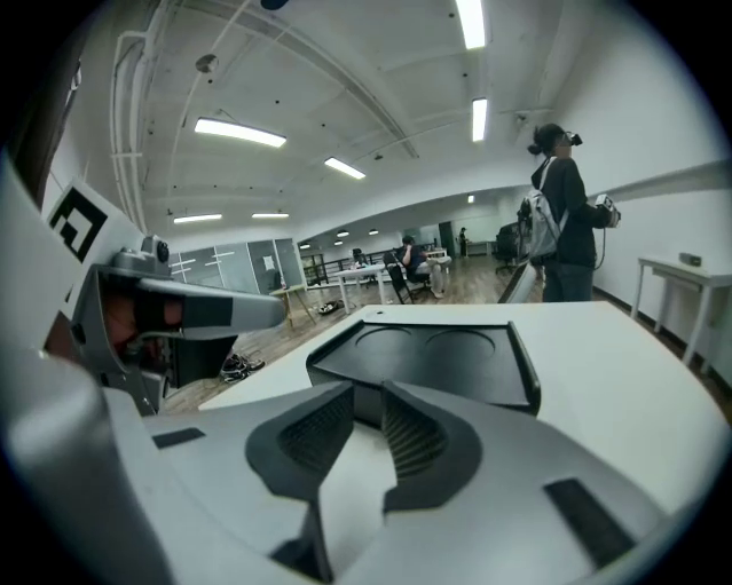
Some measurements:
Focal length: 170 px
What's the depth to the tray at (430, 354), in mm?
Around 180 millimetres.

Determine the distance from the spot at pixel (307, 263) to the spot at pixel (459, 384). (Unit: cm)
My estimate is 609.7 centimetres.

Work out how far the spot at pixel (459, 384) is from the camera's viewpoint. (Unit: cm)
The depth is 12.8 centimetres.

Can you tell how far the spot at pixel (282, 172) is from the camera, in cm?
The camera is 342.5 centimetres from the spot at pixel (282, 172).

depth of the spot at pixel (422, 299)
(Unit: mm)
2887 millimetres, roughly.

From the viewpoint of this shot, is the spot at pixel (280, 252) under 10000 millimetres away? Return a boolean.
True

